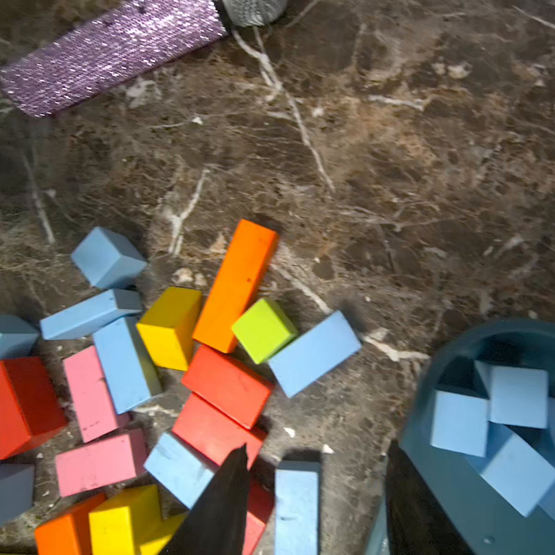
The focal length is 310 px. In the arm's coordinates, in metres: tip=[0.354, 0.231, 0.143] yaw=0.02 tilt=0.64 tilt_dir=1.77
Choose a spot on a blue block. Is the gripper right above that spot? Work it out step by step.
Blue block: at (328, 343)
Spot straight below the gripper: (338, 393)
Gap right in the picture ≈ -0.006 m
Gap up in the picture ≈ 0.033 m
Picture right, in the arm's axes = (cos(yaw), sin(yaw)) = (cos(0.02), sin(0.02)) = (1.000, 0.020)
Picture up, in the arm's axes = (-sin(yaw), cos(yaw)) = (-0.020, 1.000)
Move = gap right × picture right + gap up × picture up = -0.006 × (1.000, 0.020) + 0.033 × (-0.020, 1.000) = (-0.007, 0.033) m
Goal = tip + move = (0.354, 0.231) + (-0.007, 0.033) = (0.347, 0.264) m
Distance to move = √((-0.007)² + 0.033²) = 0.034 m
Lined up (within 0.02 m)? 0.034 ≥ 0.02, so no
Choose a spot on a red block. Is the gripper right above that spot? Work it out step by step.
Red block: at (14, 391)
Spot straight below the gripper: (338, 393)
Gap right in the picture ≈ -0.231 m
Gap up in the picture ≈ -0.001 m
Picture right, in the arm's axes = (cos(yaw), sin(yaw)) = (cos(0.02), sin(0.02)) = (1.000, 0.020)
Picture up, in the arm's axes = (-sin(yaw), cos(yaw)) = (-0.020, 1.000)
Move = gap right × picture right + gap up × picture up = -0.231 × (1.000, 0.020) + (-0.001) × (-0.020, 1.000) = (-0.231, -0.006) m
Goal = tip + move = (0.354, 0.231) + (-0.231, -0.006) = (0.123, 0.225) m
Distance to move = √((-0.231)² + (-0.006)²) = 0.231 m
Lined up (within 0.02 m)? 0.231 ≥ 0.02, so no
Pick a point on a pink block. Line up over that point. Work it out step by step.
Pink block: at (97, 419)
Spot straight below the gripper: (338, 393)
Gap right in the picture ≈ -0.174 m
Gap up in the picture ≈ -0.020 m
Picture right, in the arm's axes = (cos(yaw), sin(yaw)) = (cos(0.02), sin(0.02)) = (1.000, 0.020)
Picture up, in the arm's axes = (-sin(yaw), cos(yaw)) = (-0.020, 1.000)
Move = gap right × picture right + gap up × picture up = -0.174 × (1.000, 0.020) + (-0.020) × (-0.020, 1.000) = (-0.174, -0.023) m
Goal = tip + move = (0.354, 0.231) + (-0.174, -0.023) = (0.180, 0.208) m
Distance to move = √((-0.174)² + (-0.023)²) = 0.176 m
Lined up to begin with (within 0.02 m)? 0.176 ≥ 0.02, so no
